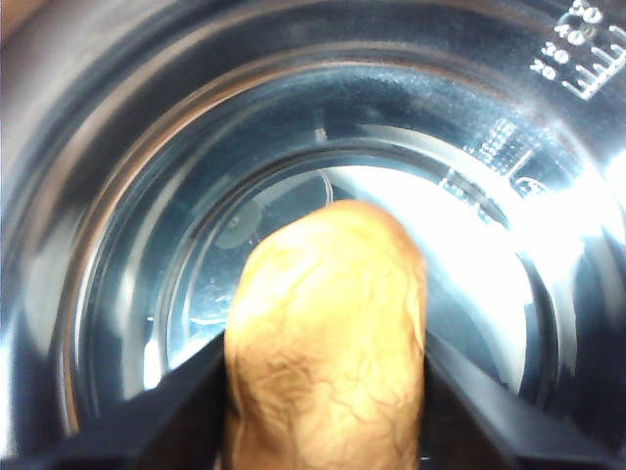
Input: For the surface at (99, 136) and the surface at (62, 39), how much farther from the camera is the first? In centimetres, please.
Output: 2.6 cm
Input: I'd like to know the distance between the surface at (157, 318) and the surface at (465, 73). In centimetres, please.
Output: 14.2 cm
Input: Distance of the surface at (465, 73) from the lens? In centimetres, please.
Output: 13.8 cm
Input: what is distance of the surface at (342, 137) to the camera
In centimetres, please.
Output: 16.8 cm
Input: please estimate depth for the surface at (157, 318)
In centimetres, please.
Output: 17.6 cm
